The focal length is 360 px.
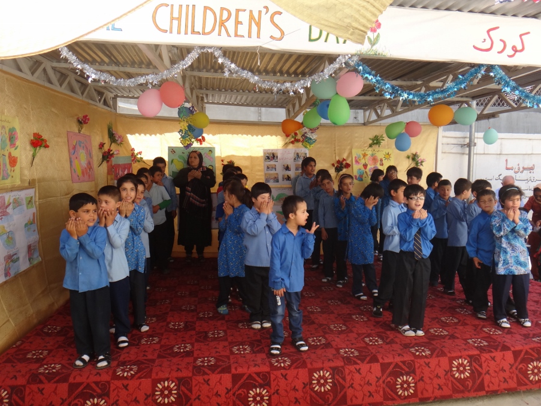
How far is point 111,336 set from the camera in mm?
2950

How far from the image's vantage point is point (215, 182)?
5.77 meters

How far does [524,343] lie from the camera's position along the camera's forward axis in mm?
2714

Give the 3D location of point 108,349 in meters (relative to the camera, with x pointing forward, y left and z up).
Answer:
(2.51, 1.11, -1.01)

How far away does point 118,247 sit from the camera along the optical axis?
2.65 meters

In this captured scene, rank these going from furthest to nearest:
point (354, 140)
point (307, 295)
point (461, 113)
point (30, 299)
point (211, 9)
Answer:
1. point (354, 140)
2. point (461, 113)
3. point (307, 295)
4. point (30, 299)
5. point (211, 9)

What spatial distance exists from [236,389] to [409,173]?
3.46 m

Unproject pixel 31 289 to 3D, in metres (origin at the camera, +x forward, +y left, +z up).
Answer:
(3.22, 2.09, -0.76)

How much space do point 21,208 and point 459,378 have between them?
3.66 metres

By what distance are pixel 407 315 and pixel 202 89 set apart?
4250mm

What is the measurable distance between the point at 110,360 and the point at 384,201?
419 centimetres

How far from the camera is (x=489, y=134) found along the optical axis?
628cm

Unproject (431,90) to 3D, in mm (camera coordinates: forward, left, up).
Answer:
(4818, -2143, 1503)

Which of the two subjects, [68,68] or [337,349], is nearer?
[337,349]

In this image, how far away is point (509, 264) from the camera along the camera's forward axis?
301cm

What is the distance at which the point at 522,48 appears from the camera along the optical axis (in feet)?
9.20

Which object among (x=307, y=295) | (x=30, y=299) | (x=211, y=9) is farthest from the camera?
(x=307, y=295)

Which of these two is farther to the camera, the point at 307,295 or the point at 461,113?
the point at 461,113

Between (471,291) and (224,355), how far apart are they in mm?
2564

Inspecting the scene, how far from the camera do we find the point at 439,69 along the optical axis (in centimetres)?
422

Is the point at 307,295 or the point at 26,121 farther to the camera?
the point at 307,295

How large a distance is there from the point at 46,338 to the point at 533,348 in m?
3.75

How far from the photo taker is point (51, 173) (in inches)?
143
